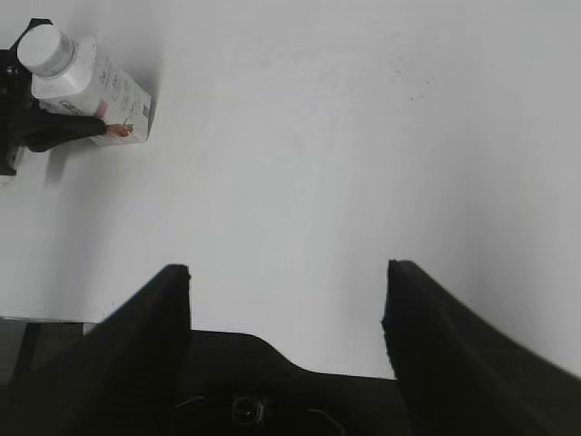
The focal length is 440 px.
Input: To grab the bottle at [77, 81], should the gripper move toward the right or left side of the image?
(1) left
(2) right
Output: 1
Input: Hand placement for shoving the white ribbed cap at [45, 50] away from the gripper: left or right side of it, from the camera's view?
(1) right
(2) left
Output: 1
